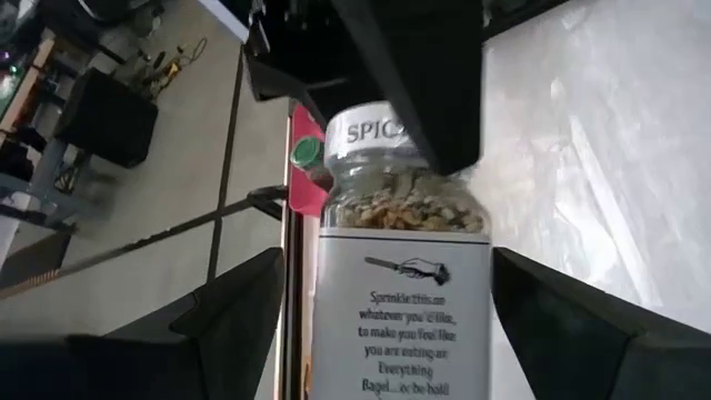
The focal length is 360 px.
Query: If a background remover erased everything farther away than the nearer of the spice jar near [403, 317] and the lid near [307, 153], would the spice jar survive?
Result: yes
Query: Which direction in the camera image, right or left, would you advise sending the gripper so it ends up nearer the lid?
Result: left
